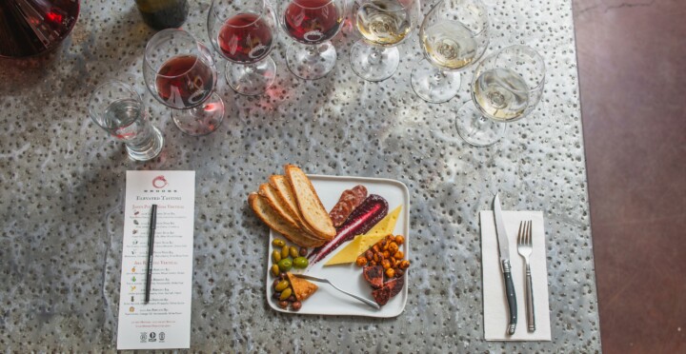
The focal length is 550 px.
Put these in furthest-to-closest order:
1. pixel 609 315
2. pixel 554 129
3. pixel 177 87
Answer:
pixel 609 315 > pixel 554 129 > pixel 177 87

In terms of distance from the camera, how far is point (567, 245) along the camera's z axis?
3.59ft

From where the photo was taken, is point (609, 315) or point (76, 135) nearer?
point (76, 135)

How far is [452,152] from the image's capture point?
1.13 meters

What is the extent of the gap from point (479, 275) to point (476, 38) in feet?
1.49

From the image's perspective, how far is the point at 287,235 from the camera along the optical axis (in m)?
1.06

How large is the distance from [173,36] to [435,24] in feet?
1.60

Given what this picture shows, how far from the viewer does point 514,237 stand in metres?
1.08

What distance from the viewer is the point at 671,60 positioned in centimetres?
179

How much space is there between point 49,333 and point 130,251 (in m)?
0.20

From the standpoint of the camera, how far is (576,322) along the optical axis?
3.48 feet

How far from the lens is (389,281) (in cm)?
104

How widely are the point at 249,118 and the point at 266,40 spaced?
188mm

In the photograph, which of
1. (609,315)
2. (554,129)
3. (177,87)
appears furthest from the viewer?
(609,315)

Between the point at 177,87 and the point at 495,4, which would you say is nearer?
the point at 177,87

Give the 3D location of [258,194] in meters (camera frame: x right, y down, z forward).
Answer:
(-0.16, 0.03, 1.07)

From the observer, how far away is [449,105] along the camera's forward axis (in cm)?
116

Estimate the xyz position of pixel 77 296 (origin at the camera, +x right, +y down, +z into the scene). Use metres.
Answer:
(-0.50, 0.23, 1.04)

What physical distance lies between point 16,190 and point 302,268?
23.1 inches

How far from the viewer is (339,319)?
1041 millimetres

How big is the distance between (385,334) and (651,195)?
44.4 inches

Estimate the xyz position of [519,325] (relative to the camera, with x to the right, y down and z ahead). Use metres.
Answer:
(0.33, 0.28, 1.04)

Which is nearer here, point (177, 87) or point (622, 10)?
point (177, 87)
